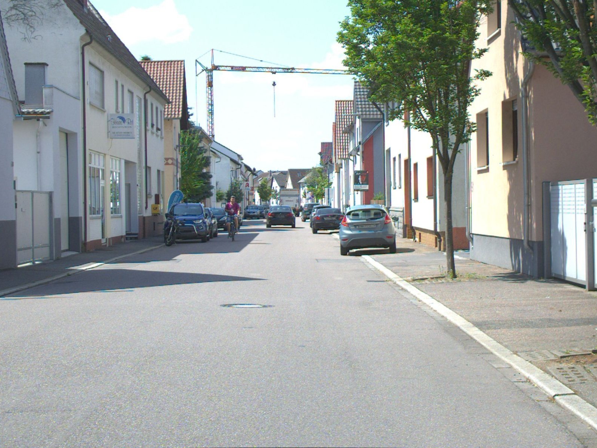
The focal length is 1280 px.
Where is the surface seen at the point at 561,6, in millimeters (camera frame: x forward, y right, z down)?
(11385, 2342, -1924)

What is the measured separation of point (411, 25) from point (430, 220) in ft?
63.8

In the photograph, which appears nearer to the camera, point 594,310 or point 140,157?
point 594,310

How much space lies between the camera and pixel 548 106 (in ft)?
77.0

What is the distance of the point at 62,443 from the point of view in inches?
316

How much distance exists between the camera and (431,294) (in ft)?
68.4

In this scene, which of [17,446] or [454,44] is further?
[454,44]

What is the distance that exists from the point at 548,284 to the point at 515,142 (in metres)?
5.13

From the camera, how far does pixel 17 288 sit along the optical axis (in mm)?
23438

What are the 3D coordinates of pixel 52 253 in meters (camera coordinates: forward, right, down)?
(34.05, -6.56, 0.79)

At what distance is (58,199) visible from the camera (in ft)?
114

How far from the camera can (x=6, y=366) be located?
12.0 m

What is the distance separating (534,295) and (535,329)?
488 cm

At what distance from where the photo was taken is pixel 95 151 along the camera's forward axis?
40793 millimetres

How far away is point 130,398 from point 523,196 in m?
16.9

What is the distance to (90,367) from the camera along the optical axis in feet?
38.9

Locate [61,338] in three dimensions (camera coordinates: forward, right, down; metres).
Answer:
(14.46, -2.68, 1.29)

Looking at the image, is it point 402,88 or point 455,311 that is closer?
point 455,311

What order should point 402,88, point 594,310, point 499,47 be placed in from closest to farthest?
point 594,310 → point 402,88 → point 499,47

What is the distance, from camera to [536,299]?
19.0 m

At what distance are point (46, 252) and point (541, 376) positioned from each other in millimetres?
24068

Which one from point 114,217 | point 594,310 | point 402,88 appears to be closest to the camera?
point 594,310

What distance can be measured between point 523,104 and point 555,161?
3.50 metres
